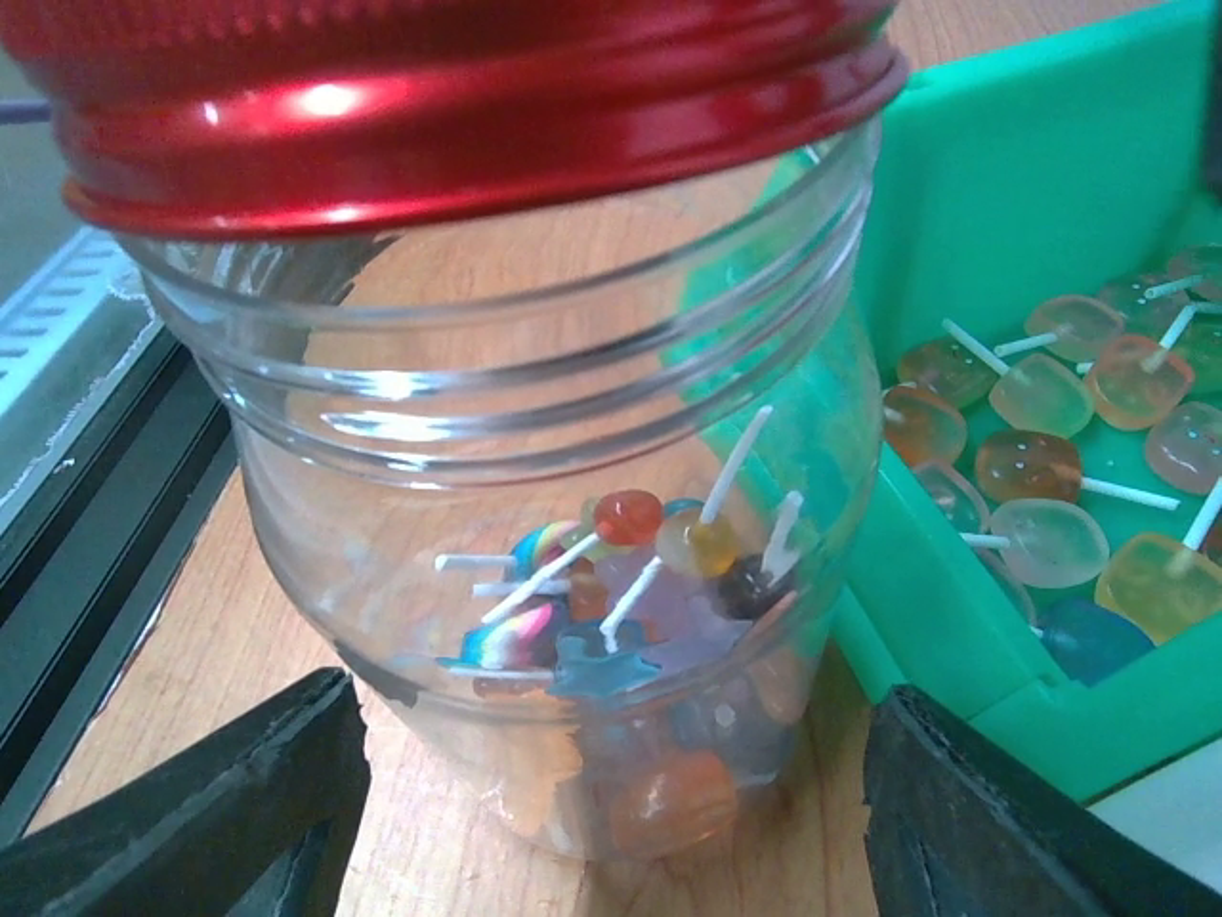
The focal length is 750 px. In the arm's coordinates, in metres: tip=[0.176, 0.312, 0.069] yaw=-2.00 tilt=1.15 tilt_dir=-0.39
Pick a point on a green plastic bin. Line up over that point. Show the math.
Green plastic bin: at (1037, 167)
Where the gripper would land: (642, 819)
Offset right in the picture ≈ 0.091 m
Offset up in the picture ≈ 0.118 m
Picture right, in the arm's axes = (cos(yaw), sin(yaw)) = (cos(-2.00), sin(-2.00)) = (-0.416, -0.909)
Picture up, in the arm's axes = (-sin(yaw), cos(yaw)) = (0.909, -0.416)
Move = offset right · picture right + offset up · picture up = 0.091 · (-0.416, -0.909) + 0.118 · (0.909, -0.416) = (0.069, -0.132) m
New position = tip + move = (0.176, 0.312) + (0.069, -0.132) = (0.245, 0.180) m
Distance to move = √(0.069² + (-0.132)²) = 0.149 m
Lined up before moving (within 0.02 m)? 0.149 ≥ 0.02, so no
